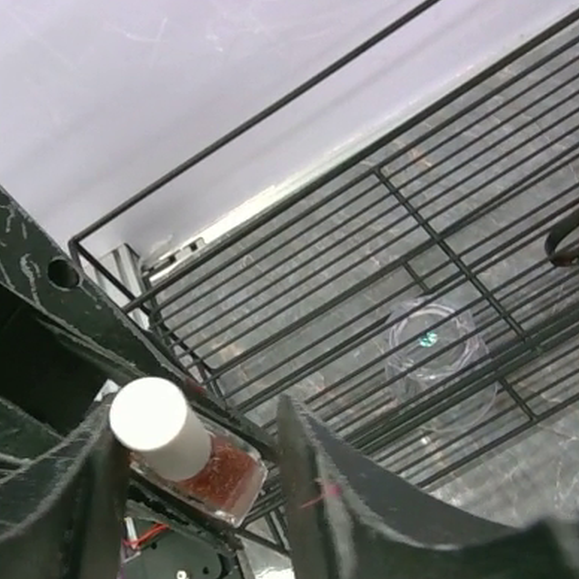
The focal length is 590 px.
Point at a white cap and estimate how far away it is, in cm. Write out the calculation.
Location: (154, 423)
Edge pixels: (139, 451), (187, 403)
Span in the image = sqrt((187 - 139)^2 + (451 - 403)^2) = 68 px
Actual span ≈ 1.4 cm
Distance from the camera = focal length * actual span / span in the image = 590 * 1.4 / 68 = 12.1 cm
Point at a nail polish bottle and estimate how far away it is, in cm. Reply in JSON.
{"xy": [184, 452], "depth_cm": 12.7}
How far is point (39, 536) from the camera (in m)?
0.07
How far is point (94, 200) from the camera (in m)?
0.67
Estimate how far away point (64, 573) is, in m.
0.07
